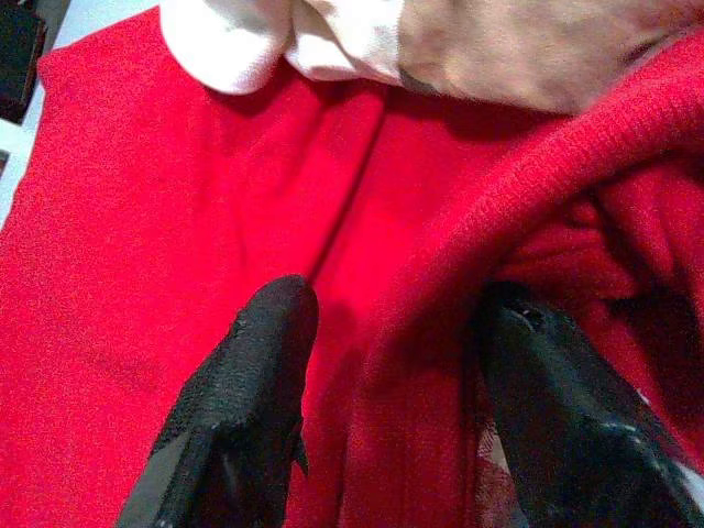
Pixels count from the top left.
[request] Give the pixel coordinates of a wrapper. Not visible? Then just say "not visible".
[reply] not visible
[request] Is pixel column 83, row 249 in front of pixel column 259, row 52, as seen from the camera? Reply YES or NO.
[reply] NO
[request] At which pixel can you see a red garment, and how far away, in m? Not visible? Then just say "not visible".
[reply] column 143, row 241, 0.20 m
